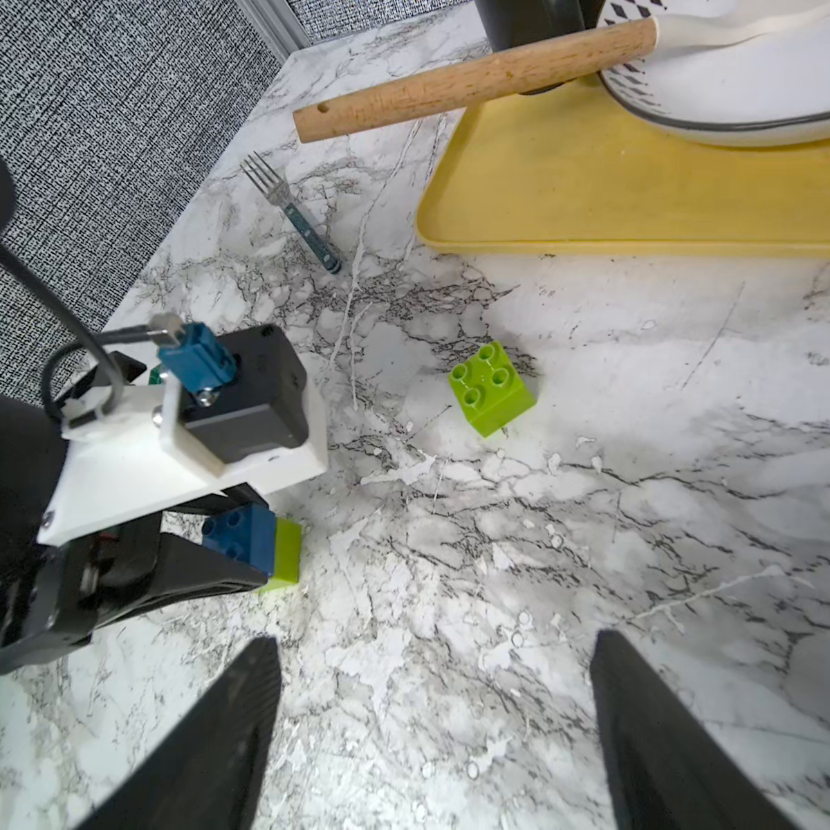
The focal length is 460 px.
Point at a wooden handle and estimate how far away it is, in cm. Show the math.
Pixel: (528, 67)
Opposite edges: (295, 126), (656, 35)
Size in the image = √((656 - 295)² + (126 - 35)²) = 372 px
Actual size ≈ 18.7 cm
Depth = focal length · actual size / size in the image = 460 · 18.7 / 372 = 23.1 cm
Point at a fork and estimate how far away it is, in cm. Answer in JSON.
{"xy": [270, 182], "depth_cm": 49.4}
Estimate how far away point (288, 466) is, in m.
0.16
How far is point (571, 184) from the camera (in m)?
0.28
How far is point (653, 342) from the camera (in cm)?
21.7
